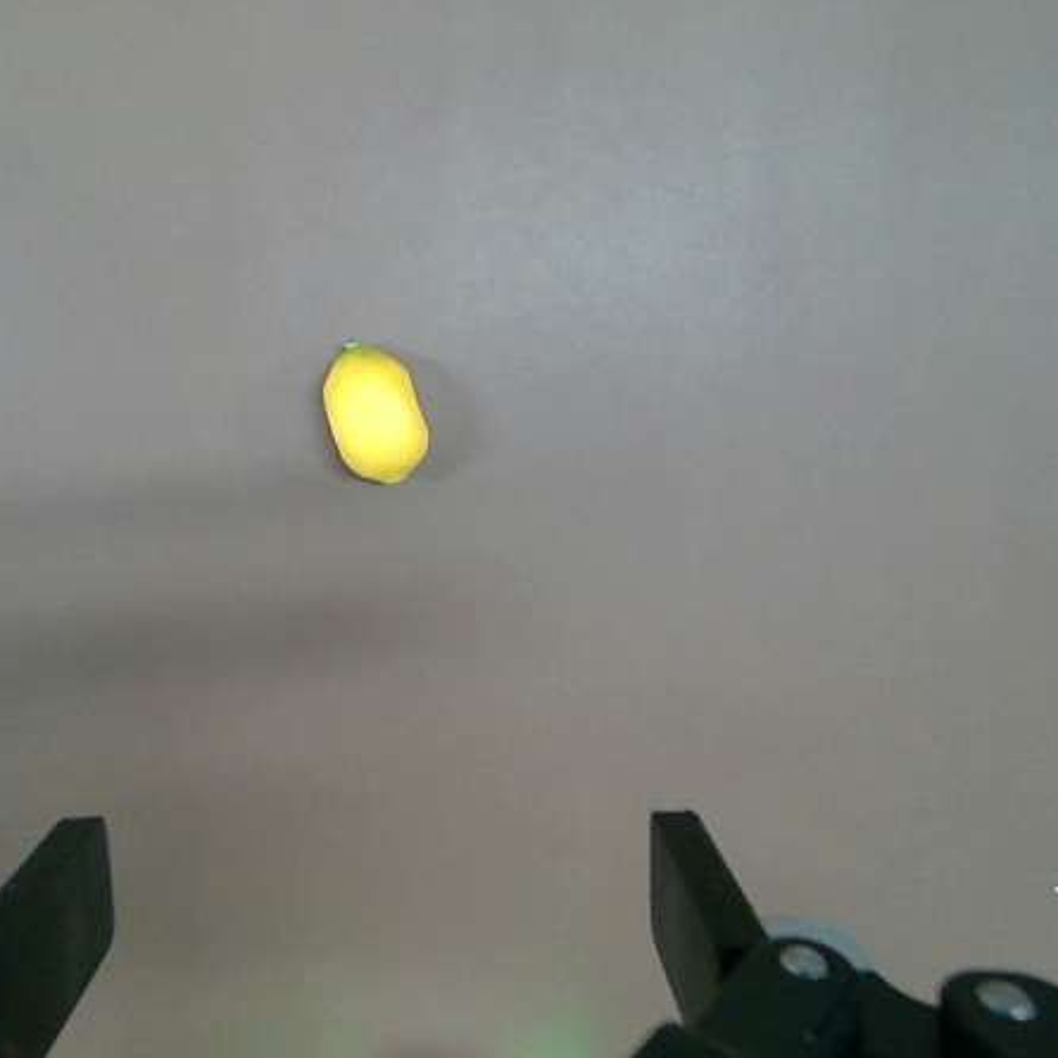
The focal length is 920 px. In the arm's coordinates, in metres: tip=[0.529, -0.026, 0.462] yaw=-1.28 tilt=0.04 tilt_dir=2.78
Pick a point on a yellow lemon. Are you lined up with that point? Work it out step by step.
Yellow lemon: at (376, 417)
Where the gripper would land: (439, 476)
Offset right in the image ~ -0.036 m
Offset up in the image ~ 0.044 m
Image right, in the arm's axes = (cos(yaw), sin(yaw)) = (cos(-1.28), sin(-1.28)) = (0.287, -0.958)
Image up, in the arm's axes = (-sin(yaw), cos(yaw)) = (0.958, 0.287)
Move = offset right * image right + offset up * image up = -0.036 * (0.287, -0.958) + 0.044 * (0.958, 0.287) = (0.032, 0.047) m
Target = tip + move = (0.529, -0.026) + (0.032, 0.047) = (0.561, 0.021) m
Length of the move = sqrt(0.032**2 + 0.047**2) = 0.057 m
Lined up (within 0.02 m)? 0.057 >= 0.02, so no
